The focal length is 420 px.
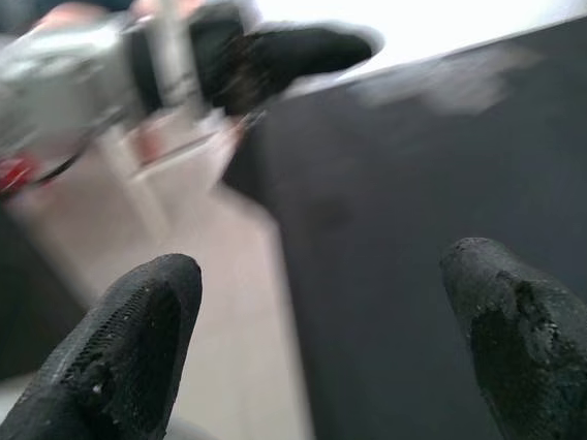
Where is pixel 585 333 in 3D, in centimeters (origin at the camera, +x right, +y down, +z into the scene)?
(4.4, 1.7, 6.4)

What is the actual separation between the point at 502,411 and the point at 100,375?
0.228 ft

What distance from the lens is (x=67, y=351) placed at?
63 mm

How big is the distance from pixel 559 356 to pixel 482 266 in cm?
2.6

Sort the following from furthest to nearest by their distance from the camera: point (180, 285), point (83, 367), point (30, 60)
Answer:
point (30, 60)
point (180, 285)
point (83, 367)

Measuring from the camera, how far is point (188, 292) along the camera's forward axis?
9.3 centimetres

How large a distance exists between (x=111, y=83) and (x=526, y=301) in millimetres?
235

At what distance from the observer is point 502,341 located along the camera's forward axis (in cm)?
7.7

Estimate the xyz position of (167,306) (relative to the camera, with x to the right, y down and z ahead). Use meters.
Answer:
(-0.025, 0.017, 0.082)

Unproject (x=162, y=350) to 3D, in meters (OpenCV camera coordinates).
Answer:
(-0.025, 0.024, 0.079)

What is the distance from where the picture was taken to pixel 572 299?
0.231 feet

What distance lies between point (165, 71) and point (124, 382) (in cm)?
20.2

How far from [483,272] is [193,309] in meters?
0.064

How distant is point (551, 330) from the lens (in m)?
0.066

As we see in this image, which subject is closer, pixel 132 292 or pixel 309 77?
pixel 132 292

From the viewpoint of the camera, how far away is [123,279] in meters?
0.082

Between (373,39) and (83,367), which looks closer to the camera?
(83,367)

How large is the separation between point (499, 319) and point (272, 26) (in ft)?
0.676

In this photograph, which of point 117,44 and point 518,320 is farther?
point 117,44

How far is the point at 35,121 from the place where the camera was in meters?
0.232

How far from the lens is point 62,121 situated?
0.237 m

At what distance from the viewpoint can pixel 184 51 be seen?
0.221 metres

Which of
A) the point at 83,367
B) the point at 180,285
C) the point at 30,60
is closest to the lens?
the point at 83,367
